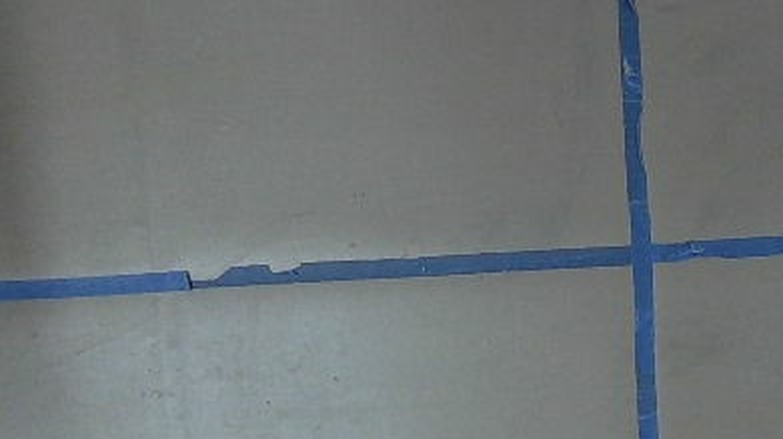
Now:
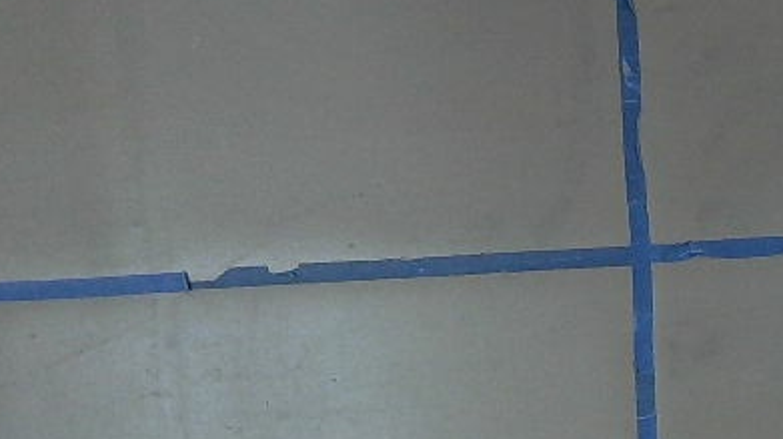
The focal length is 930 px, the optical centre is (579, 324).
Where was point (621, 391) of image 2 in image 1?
[622, 391]
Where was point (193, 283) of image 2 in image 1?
[194, 282]
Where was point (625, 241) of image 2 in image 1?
[626, 241]
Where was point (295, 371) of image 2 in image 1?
[296, 370]
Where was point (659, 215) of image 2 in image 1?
[660, 215]
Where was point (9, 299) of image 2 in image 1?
[11, 298]
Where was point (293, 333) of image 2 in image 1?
[294, 332]
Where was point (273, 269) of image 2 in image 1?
[274, 268]
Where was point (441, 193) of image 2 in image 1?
[442, 192]
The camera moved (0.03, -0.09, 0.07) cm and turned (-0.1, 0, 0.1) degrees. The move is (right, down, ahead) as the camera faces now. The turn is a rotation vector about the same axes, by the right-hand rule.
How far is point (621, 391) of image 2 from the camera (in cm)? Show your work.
Same point in image 1: (622, 391)
Lens distortion: small
With the camera's turn undone = (622, 391) rotated by (0.1, 0, -0.1) degrees = (622, 389)
Disparity in y = 389 − 391 = -2 px, too small to triangulate
Estimated depth ≈ 48.6 cm
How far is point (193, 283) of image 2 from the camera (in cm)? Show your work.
Same point in image 1: (194, 282)
Lens distortion: small
With the camera's turn undone = (194, 282) rotated by (0.1, 0, -0.1) degrees = (194, 281)
Disparity in y = 281 − 283 = -2 px, too small to triangulate
Estimated depth ≈ 47.7 cm
